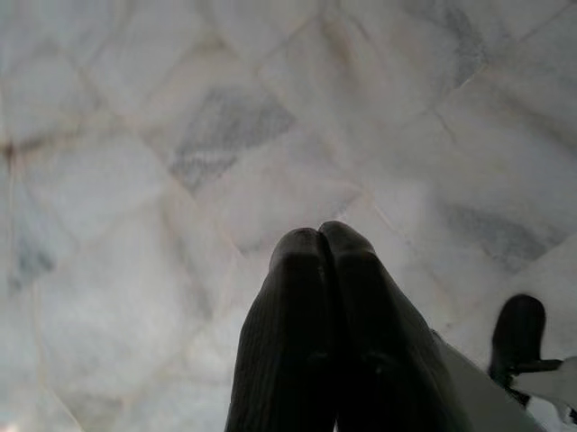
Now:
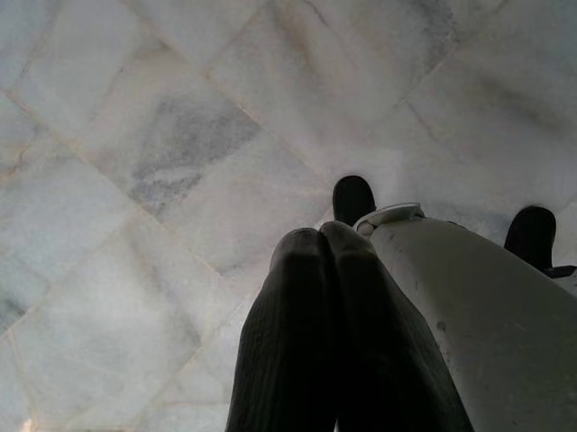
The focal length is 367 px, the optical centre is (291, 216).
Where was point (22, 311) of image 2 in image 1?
[50, 267]
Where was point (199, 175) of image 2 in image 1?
[235, 159]
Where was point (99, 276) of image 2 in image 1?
[128, 242]
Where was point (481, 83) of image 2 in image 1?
[506, 101]
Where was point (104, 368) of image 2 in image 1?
[115, 333]
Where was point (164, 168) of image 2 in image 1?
[204, 148]
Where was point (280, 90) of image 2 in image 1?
[319, 90]
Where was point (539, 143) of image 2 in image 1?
[559, 161]
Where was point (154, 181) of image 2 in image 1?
[194, 159]
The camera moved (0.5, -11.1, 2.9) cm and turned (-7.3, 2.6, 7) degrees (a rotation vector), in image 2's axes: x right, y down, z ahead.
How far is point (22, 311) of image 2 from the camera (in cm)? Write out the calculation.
Same point in image 1: (50, 267)
Lens distortion: small
With the camera's turn undone = (50, 267) rotated by (7.3, -2.6, -7) degrees = (35, 251)
Disparity in y = 251 - 311 = -60 px
Pixels from centre = 251 - 216 = 35 px
Depth = (focal length * move down - pixels from centre * move ahead) / disparity = (367 * (-11.1) - 35 * 2.9) / (-60) = (-4073.7 - 101.5) / (-60) = -4175.2 / (-60) = 69.6 cm
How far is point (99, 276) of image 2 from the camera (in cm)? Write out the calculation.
Same point in image 1: (128, 242)
Lens distortion: small
With the camera's turn undone = (128, 242) rotated by (7.3, -2.6, -7) degrees = (110, 216)
Disparity in y = 216 - 276 = -60 px
Pixels from centre = 216 - 216 = 0 px
Depth = (focal length * move down - pixels from centre * move ahead) / disparity = (367 * (-11.1) - 0 * 2.9) / (-60) = (-4073.7 - 0) / (-60) = -4073.7 / (-60) = 67.9 cm
